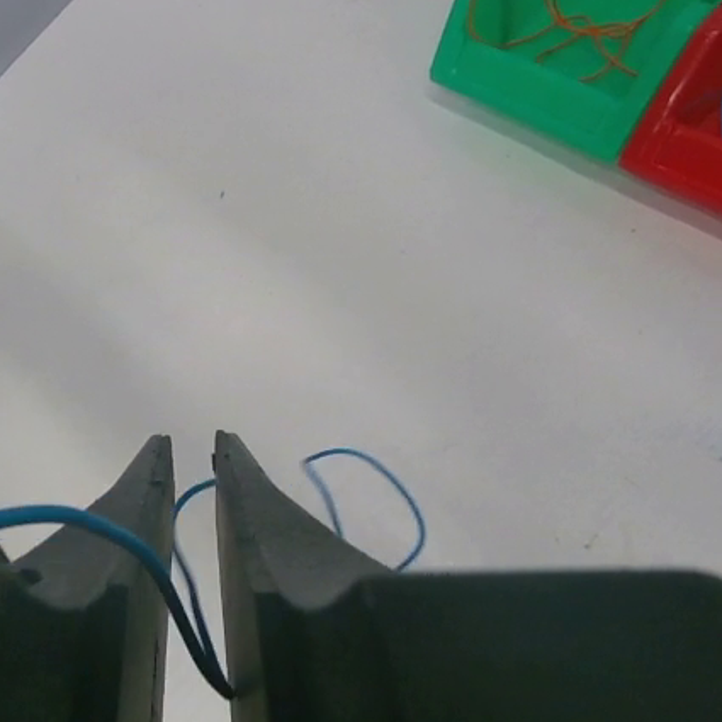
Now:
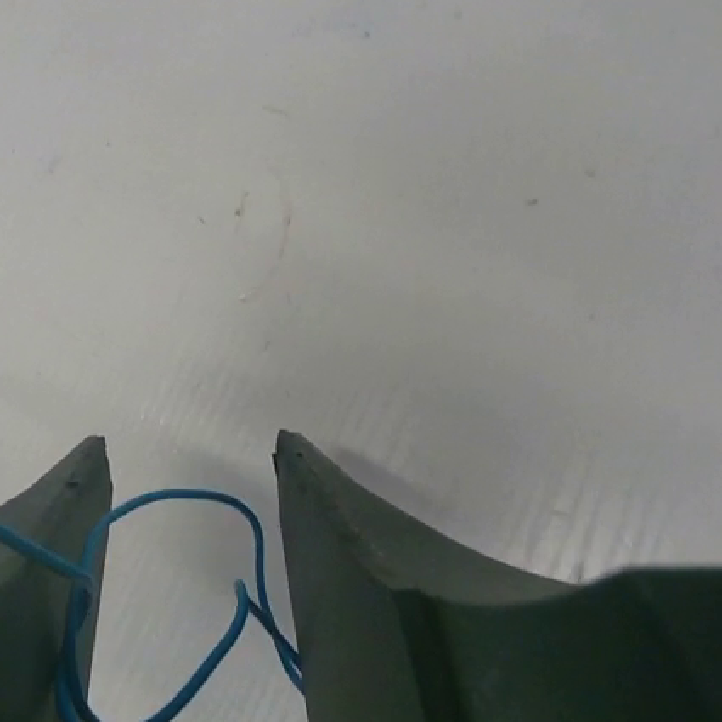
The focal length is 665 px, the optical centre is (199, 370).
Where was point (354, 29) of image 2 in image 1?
[710, 451]
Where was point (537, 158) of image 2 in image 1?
out of view
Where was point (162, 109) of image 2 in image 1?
[540, 443]
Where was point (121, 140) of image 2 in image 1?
[503, 451]
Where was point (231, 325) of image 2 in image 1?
hidden
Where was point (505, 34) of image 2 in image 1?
out of view
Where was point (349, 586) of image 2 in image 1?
on the gripper
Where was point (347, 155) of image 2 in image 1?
[681, 543]
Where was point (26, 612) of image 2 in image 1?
on the gripper
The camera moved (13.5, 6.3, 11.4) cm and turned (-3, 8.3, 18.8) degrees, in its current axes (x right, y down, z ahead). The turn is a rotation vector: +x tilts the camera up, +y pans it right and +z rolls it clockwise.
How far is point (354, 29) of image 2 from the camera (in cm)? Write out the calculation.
Same point in image 1: (710, 451)
Lens distortion: small
With the camera's turn undone = (710, 451) rotated by (3, -8.3, -18.8) degrees = (567, 272)
Disparity in y = 272 - 29 = 243 px
Pixels from centre = 272 - 370 = -98 px
Depth = (focal length * move down - pixels from centre * move ahead) / disparity = (665 * 6.3 - (-98) * 11.4) / 243 = (4189.5 - (-1117.2)) / 243 = 5306.7 / 243 = 21.8 cm
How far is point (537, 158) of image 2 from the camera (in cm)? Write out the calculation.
Same point in image 1: out of view, so can't triangulate
Depth by eye: about 18.9 cm
